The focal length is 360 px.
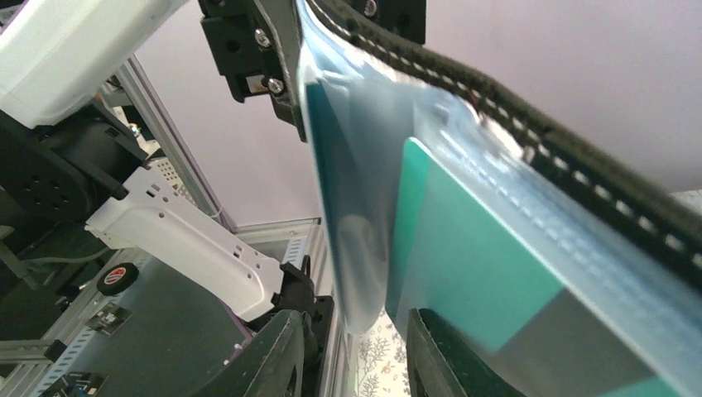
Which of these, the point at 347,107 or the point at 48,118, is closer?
the point at 347,107

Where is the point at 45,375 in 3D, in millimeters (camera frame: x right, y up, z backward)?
(-520, -294, -596)

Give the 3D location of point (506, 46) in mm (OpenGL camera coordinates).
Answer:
(222, 224, -510)

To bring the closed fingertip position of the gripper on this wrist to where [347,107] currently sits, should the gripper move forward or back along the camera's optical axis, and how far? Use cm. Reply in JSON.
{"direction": "back", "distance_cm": 2.4}

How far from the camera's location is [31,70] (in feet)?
0.81

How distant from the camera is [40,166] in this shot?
27.5cm

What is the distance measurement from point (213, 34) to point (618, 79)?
592mm

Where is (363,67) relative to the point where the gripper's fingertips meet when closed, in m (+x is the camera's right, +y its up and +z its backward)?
(0.000, 0.059, 0.029)

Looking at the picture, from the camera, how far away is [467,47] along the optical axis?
1.697 feet

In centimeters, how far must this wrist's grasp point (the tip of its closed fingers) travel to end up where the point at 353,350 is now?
44.2

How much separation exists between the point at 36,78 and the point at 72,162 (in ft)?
0.21

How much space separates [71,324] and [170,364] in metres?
0.29

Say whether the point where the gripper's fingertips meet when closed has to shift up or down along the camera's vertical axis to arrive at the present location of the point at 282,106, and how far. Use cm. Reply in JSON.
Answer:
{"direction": "up", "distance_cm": 7.5}

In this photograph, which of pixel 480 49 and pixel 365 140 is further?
pixel 480 49

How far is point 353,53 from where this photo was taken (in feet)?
0.22

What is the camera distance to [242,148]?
2.217ft

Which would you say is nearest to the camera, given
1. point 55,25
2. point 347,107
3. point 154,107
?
point 347,107

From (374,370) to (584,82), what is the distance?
1.694 feet

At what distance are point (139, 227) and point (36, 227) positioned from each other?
194.2 centimetres

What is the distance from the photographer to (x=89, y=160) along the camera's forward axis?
0.29 metres

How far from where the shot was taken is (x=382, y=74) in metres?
0.06

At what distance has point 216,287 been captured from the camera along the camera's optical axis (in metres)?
0.39

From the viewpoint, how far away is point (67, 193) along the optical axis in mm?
290

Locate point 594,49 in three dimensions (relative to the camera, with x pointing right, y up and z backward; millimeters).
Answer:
(344, 217, -500)

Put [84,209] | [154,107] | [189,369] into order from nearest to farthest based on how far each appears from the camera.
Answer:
[84,209] → [189,369] → [154,107]

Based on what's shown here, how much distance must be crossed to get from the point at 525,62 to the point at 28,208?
61.3 centimetres

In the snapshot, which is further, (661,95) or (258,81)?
(661,95)
